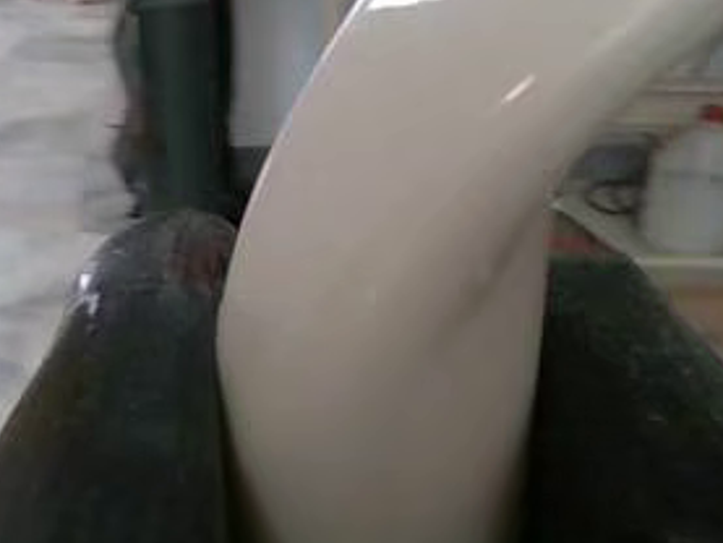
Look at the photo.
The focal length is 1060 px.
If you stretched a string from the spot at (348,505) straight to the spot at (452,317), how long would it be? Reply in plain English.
The estimated distance from the spot at (452,317) to the spot at (348,505) is 14 millimeters.

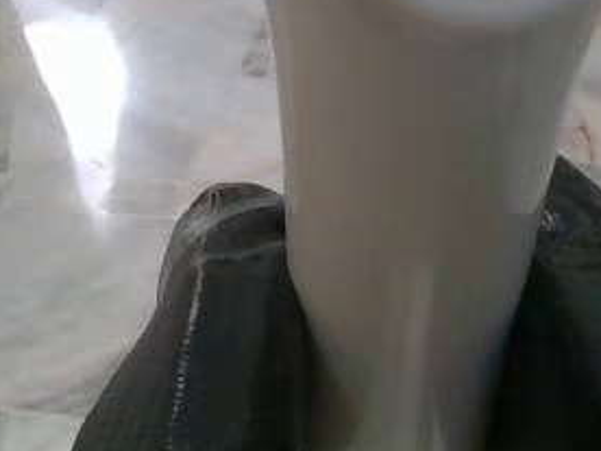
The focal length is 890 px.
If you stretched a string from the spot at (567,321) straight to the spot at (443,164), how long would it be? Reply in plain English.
The estimated distance from the spot at (443,164) to the spot at (567,321) is 19 millimeters.

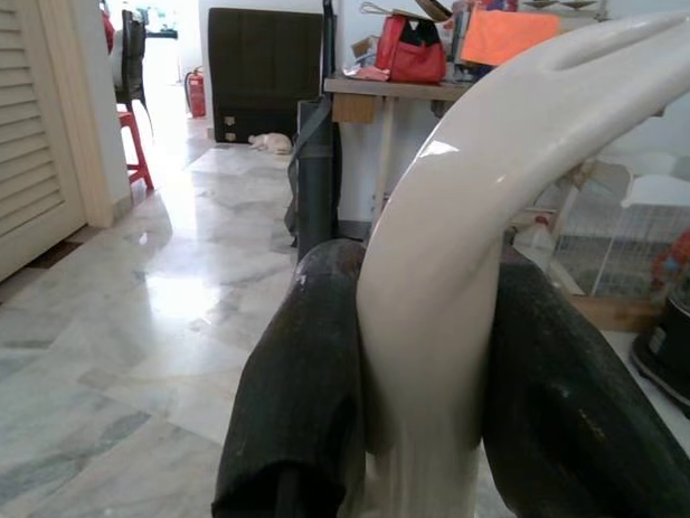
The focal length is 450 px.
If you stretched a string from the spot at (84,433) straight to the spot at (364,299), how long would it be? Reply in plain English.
The estimated distance from the spot at (364,299) to the spot at (84,433) is 1175 millimeters.

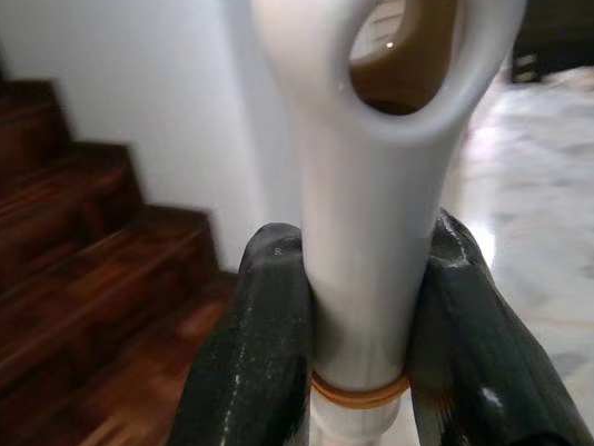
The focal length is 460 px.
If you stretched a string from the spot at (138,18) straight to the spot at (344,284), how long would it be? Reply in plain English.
The estimated distance from the spot at (344,284) to the spot at (138,18) is 999 millimeters.

